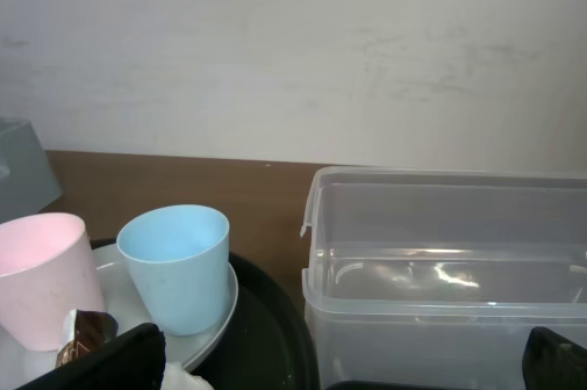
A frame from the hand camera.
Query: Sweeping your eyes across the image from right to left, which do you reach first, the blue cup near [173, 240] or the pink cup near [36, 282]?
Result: The blue cup.
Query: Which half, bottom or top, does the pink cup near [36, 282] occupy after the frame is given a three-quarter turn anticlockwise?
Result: Top.
